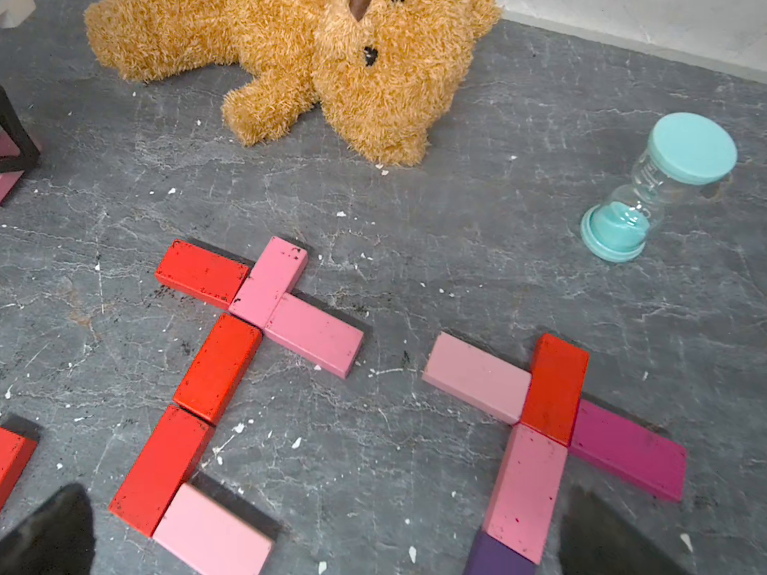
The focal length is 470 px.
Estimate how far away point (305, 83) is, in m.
0.384
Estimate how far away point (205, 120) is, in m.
0.413
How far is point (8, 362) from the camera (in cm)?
31.7
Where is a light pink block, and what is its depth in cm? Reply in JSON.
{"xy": [205, 535], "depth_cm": 25.5}
